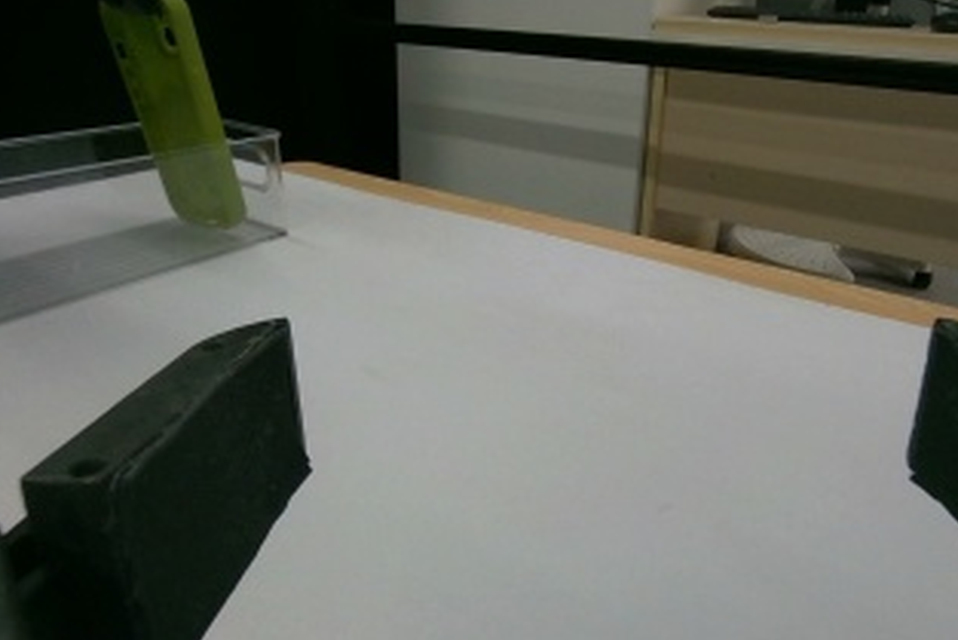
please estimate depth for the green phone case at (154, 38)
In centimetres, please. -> Roughly 41.5 centimetres from the viewpoint.
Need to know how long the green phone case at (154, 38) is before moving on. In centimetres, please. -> Roughly 13.3 centimetres.
